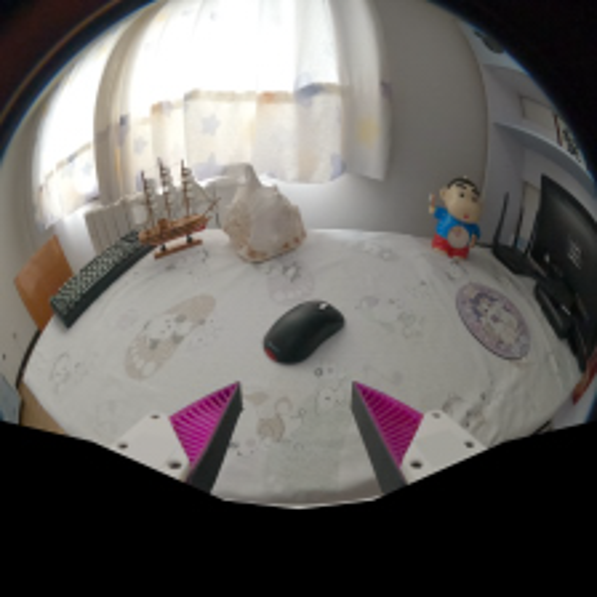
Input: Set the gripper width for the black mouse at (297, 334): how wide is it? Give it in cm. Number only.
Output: 6.1
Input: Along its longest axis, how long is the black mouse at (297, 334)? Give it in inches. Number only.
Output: 4.3
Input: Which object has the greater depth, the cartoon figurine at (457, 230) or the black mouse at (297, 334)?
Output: cartoon figurine
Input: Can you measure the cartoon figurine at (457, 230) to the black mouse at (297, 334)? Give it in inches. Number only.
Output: 19.7
